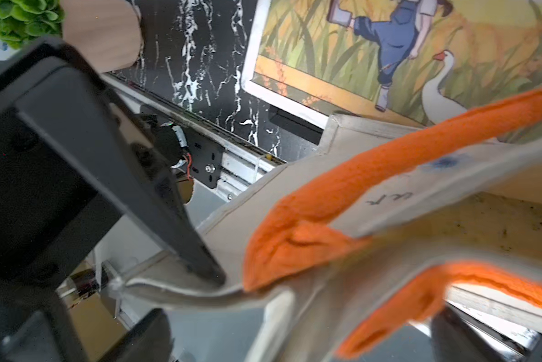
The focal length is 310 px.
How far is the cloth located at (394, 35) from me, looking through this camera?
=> 279 mm
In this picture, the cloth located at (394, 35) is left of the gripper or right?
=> right
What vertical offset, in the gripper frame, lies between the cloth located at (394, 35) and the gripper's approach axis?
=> up by 48 mm
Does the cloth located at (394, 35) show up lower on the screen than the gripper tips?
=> no
